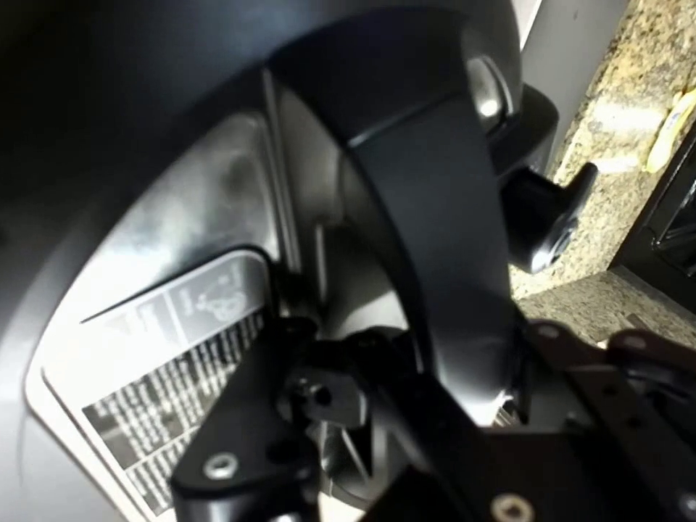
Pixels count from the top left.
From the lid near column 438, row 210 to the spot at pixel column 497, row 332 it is 0.035 m.
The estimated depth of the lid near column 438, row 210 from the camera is 0.115 m.
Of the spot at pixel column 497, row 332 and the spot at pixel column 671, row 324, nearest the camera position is the spot at pixel column 497, row 332.
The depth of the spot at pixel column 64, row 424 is 0.129 m.
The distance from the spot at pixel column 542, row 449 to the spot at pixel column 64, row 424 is 0.107 m.
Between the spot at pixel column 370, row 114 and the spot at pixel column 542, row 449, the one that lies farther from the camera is the spot at pixel column 370, row 114.
